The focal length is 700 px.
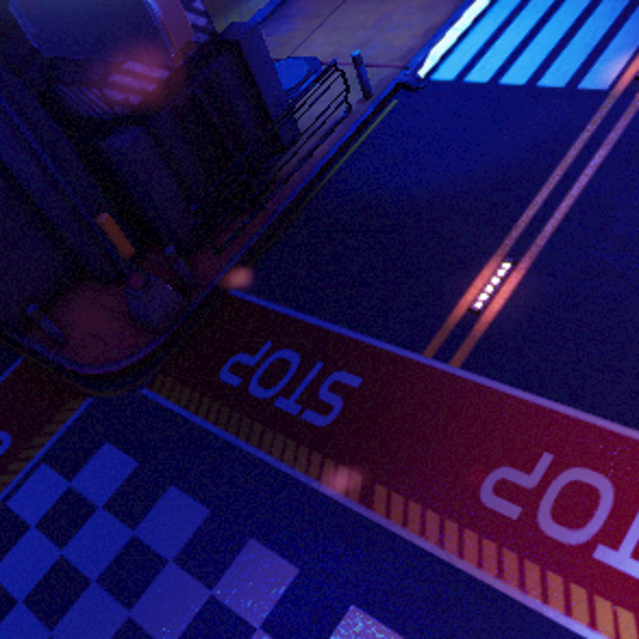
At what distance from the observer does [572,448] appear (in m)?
9.14

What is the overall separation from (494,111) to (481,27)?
11.6ft

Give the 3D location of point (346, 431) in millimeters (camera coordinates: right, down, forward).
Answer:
(386, 1722, 10444)

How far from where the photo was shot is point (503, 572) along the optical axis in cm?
833

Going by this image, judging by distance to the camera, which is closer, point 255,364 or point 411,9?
point 255,364

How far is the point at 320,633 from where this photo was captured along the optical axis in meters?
8.49

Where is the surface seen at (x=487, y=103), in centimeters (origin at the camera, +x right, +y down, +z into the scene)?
(342, -439, 1489)

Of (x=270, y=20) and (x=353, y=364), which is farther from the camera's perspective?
(x=270, y=20)

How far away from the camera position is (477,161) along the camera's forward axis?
45.0ft

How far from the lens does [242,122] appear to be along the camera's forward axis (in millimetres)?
14776

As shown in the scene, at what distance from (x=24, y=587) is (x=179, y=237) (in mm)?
7109

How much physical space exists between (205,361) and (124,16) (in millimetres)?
6806

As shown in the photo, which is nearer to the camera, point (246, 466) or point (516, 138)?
point (246, 466)

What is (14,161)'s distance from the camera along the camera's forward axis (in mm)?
12567

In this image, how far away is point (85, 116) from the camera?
13701 millimetres

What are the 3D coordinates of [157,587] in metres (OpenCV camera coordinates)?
(-2.34, 3.88, 9.63)

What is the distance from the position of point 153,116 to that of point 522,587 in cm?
1037

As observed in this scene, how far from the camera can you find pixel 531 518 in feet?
28.5

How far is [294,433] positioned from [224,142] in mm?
6490

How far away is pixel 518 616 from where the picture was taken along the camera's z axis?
7.94 metres

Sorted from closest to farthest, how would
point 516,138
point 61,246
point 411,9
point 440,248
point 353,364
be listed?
point 353,364 < point 440,248 < point 516,138 < point 61,246 < point 411,9

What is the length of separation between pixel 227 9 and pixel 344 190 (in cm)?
1099

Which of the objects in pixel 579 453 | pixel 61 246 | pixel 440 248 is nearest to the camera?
pixel 579 453
